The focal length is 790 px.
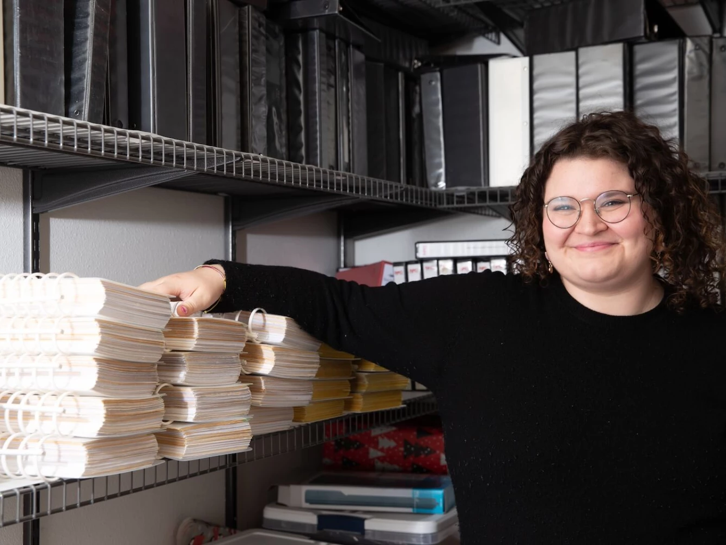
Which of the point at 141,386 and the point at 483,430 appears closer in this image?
the point at 141,386

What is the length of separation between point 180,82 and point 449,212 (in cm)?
99

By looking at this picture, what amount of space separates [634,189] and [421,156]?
759 millimetres

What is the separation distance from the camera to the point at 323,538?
1558mm

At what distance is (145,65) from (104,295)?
39 centimetres

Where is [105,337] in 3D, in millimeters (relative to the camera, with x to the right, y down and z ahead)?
(-281, 71, 862)

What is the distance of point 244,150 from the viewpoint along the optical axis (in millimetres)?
1318

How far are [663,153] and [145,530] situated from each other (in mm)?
1103

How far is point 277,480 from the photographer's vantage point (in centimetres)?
183

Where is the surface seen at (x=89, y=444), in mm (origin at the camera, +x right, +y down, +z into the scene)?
(-300, 189, 868)

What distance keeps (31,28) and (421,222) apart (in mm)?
1276

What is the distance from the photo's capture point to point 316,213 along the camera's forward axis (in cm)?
202

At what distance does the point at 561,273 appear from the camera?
3.98ft

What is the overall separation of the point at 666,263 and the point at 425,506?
69 cm

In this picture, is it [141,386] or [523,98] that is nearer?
[141,386]

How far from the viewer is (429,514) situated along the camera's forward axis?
155cm

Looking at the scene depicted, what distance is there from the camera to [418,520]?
1507mm

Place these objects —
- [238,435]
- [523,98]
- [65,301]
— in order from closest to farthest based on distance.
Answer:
[65,301] → [238,435] → [523,98]

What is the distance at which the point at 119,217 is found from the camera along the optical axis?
4.57 feet

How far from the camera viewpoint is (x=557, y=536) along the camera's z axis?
112cm

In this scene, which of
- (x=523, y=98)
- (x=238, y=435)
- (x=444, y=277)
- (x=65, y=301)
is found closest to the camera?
(x=65, y=301)

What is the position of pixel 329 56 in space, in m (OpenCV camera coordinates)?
(-0.07, -0.42, 1.53)

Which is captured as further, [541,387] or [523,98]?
[523,98]
